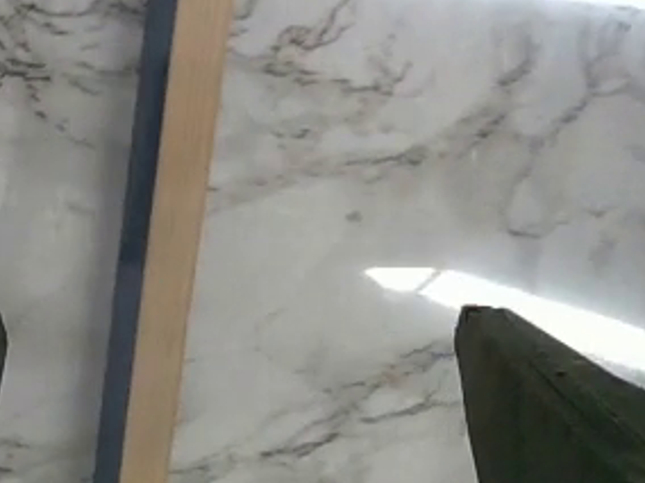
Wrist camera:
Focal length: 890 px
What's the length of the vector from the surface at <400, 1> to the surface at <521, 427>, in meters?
Approximately 0.18 meters.

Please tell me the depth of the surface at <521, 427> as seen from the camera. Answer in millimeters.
Approximately 118 millimeters.

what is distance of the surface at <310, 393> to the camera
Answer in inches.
Approximately 12 inches.

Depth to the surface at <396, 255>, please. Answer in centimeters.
Approximately 30 centimeters.

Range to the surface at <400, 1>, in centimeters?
Approximately 27 centimeters.

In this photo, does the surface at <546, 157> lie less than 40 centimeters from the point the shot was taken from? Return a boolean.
True

